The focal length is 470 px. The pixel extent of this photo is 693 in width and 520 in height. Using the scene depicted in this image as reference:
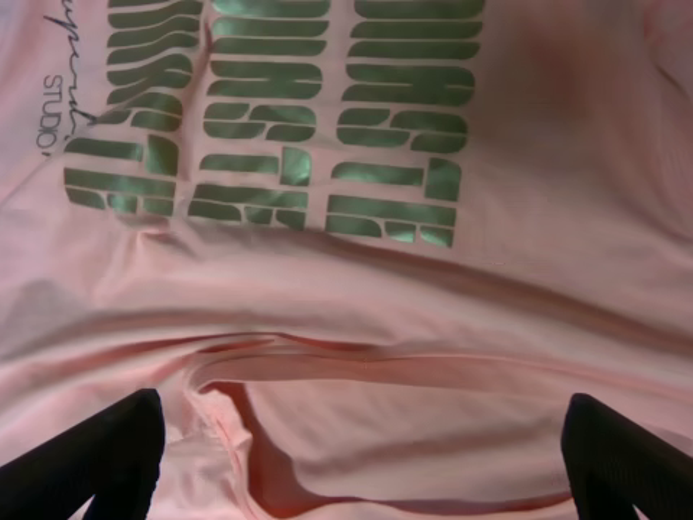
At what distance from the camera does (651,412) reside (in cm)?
20.1

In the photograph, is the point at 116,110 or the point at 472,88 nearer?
the point at 472,88

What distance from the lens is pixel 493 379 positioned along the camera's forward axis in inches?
8.59

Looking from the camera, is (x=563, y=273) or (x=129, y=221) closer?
(x=563, y=273)

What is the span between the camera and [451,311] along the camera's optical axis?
0.221 meters

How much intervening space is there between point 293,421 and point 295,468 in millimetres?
25

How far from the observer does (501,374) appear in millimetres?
217

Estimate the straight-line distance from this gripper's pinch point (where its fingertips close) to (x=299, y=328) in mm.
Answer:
145

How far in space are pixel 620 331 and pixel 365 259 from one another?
0.393 feet

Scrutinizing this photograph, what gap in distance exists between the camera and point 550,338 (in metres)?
0.210

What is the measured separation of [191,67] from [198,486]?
225 millimetres

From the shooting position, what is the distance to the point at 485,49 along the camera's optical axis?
0.215m

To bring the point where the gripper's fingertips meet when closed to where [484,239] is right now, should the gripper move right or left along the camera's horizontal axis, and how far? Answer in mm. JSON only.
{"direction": "right", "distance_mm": 61}

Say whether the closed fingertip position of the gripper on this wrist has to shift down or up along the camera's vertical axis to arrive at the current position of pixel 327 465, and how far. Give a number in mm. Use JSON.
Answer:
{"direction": "down", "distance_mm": 70}

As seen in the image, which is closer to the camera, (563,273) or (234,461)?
(563,273)

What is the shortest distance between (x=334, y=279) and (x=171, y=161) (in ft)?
0.361

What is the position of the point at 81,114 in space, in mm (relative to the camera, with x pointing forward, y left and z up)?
(270, 150, 83)

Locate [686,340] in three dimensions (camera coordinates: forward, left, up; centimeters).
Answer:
(19.7, -14.8, -3.5)

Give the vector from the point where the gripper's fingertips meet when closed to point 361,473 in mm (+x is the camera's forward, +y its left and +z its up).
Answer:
(140, -5, -72)

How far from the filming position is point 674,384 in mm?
198

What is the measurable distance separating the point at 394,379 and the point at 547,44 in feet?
0.564

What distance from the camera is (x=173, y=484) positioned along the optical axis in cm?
25.8

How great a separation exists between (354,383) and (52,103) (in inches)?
9.22

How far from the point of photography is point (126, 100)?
0.857 feet

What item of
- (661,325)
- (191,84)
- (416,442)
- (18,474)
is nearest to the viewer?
(18,474)

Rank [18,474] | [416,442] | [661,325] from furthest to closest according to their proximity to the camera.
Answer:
[416,442]
[661,325]
[18,474]

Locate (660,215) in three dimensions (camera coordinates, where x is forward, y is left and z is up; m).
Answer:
(0.198, -0.137, 0.019)
